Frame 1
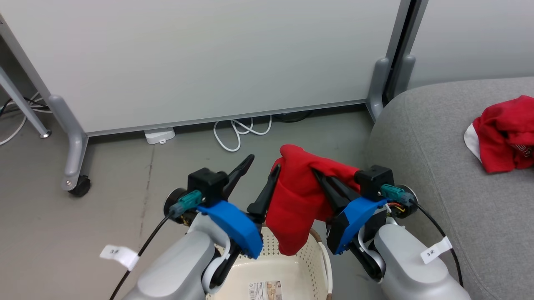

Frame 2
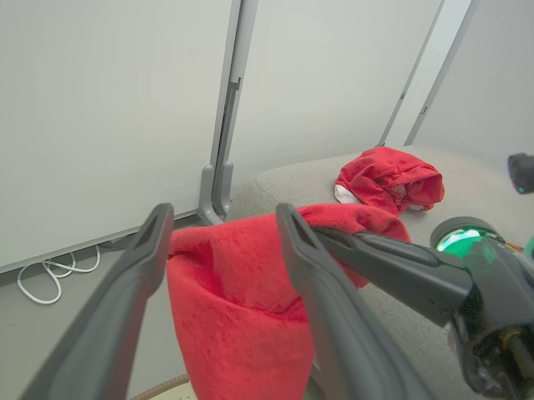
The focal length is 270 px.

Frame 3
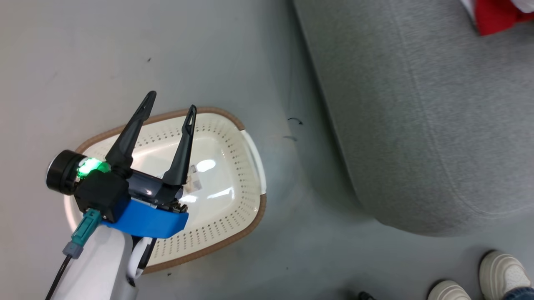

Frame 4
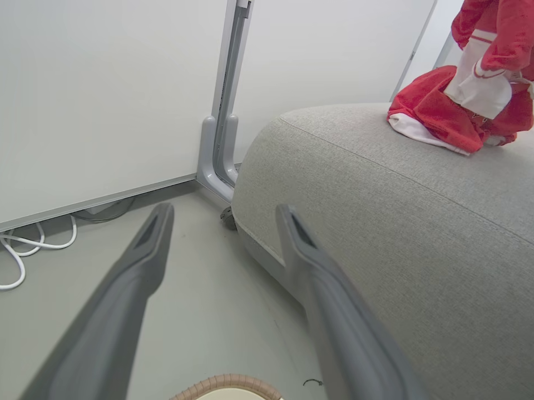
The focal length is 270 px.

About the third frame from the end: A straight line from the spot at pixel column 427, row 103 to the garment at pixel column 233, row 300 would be 158 cm long.
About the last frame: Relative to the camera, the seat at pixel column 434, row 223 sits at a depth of 31 cm.
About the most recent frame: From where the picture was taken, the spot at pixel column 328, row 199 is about 38 cm away.
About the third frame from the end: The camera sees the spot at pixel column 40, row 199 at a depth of 53 cm.
